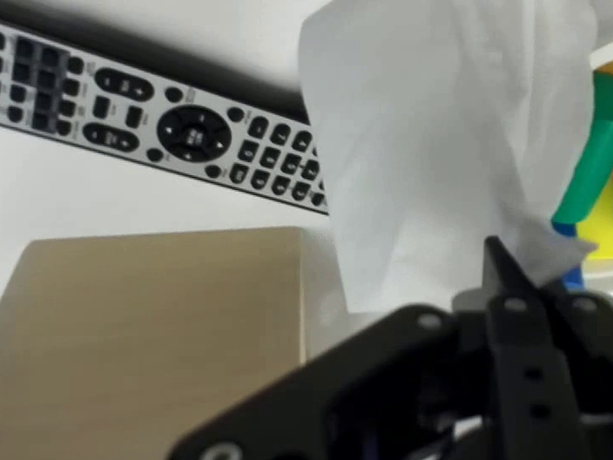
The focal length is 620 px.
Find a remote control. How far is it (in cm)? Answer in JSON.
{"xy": [28, 71], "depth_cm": 23.0}
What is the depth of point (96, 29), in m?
0.242
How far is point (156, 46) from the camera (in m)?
0.250
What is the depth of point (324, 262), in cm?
36.0
